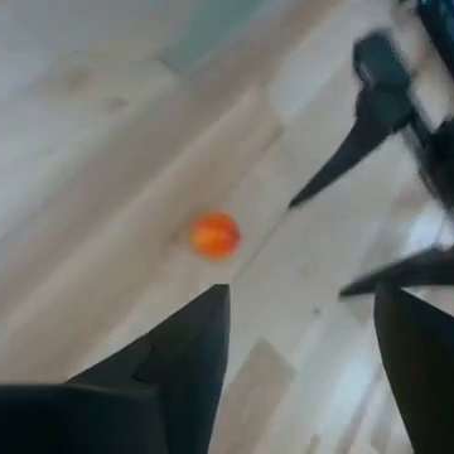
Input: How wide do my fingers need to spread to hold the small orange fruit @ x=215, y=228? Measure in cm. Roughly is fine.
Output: It measures about 3 centimetres.
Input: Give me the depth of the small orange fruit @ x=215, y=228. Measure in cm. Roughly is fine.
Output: Depth: 28 centimetres.
